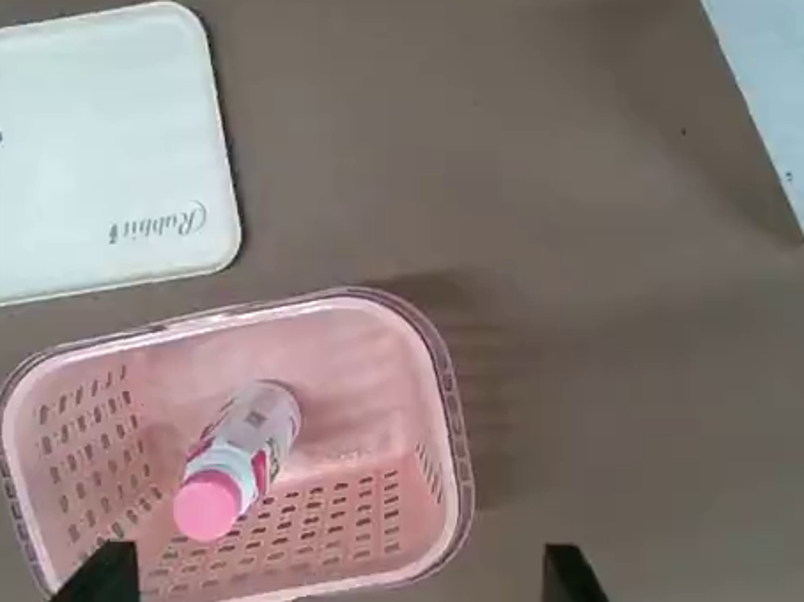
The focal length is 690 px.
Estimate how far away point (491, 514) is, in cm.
62.3
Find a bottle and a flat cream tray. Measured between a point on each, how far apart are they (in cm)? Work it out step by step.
Bottle: pixel (232, 461), depth ≈ 43.3 cm
Flat cream tray: pixel (43, 154), depth ≈ 57.3 cm
Gap in the image plane ≈ 29.9 cm
Depth gap = 57.3 − 43.3 = 14.0 cm
Distance = √(gap in the image plane² + depth gap²) = √(29.9² + 14.0²) = 33.0 cm
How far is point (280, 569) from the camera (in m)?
0.48
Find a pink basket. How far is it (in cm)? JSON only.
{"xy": [424, 411], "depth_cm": 45.2}
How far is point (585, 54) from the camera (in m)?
0.56
